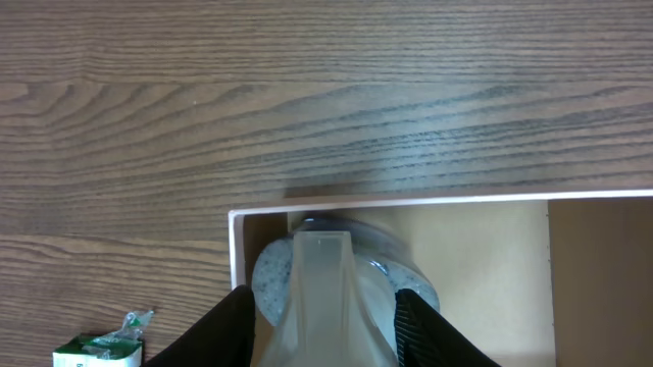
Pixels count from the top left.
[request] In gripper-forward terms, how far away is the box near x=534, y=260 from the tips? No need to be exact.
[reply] 11 centimetres
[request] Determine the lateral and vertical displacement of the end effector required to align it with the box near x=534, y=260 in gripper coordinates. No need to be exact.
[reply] Right 14 centimetres / down 7 centimetres
